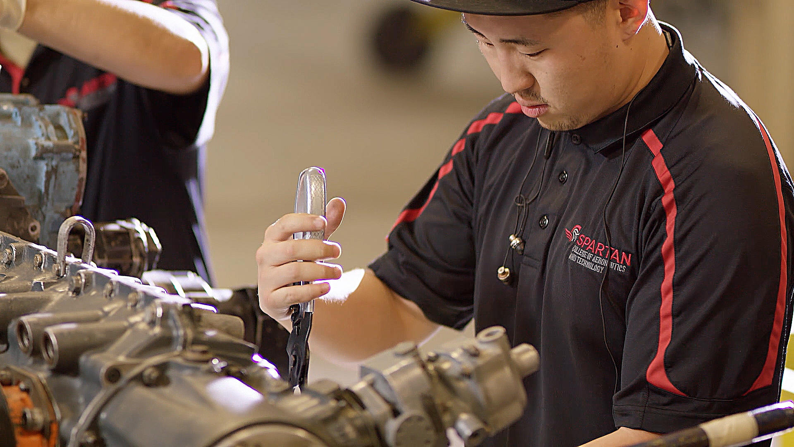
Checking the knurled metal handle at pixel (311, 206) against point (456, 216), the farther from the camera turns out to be point (456, 216).
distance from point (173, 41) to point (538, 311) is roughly 0.50 meters
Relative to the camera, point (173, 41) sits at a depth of 1.33 meters.
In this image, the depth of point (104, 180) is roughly 1.45 meters.
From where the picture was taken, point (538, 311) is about 1.19 meters away.
